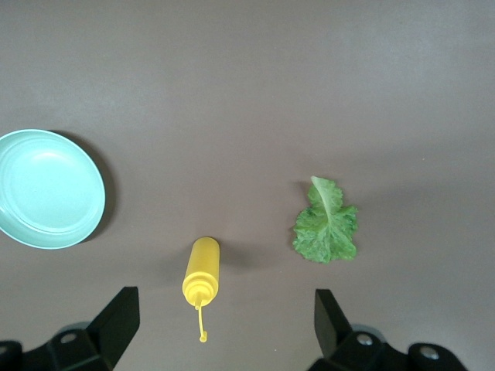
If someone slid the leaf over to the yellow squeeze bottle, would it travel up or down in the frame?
down
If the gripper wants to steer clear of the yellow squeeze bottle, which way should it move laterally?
right
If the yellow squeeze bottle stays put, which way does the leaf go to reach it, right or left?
left
